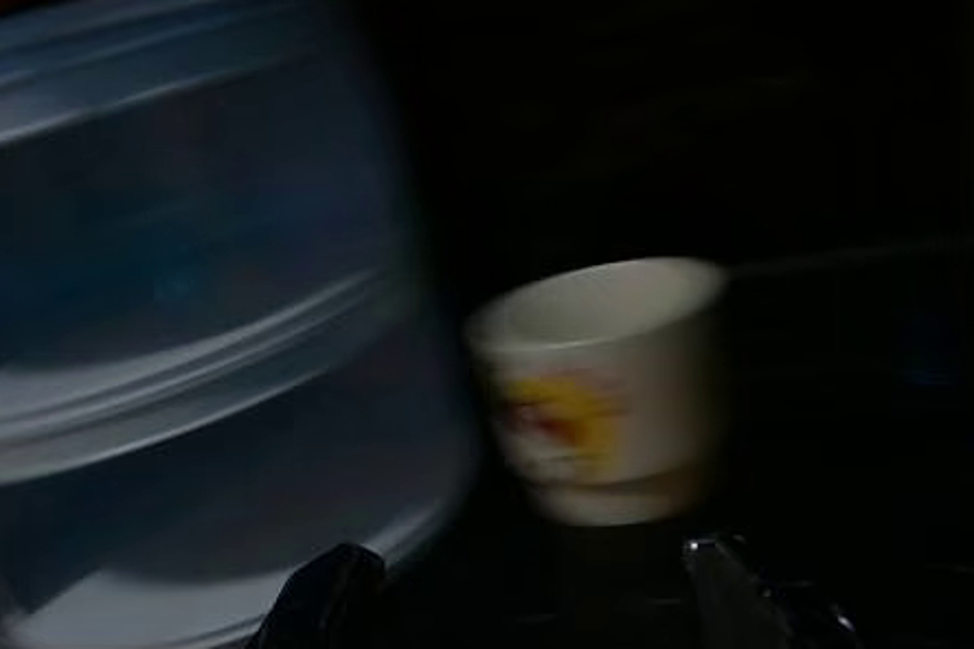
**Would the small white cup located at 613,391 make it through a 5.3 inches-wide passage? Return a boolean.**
True

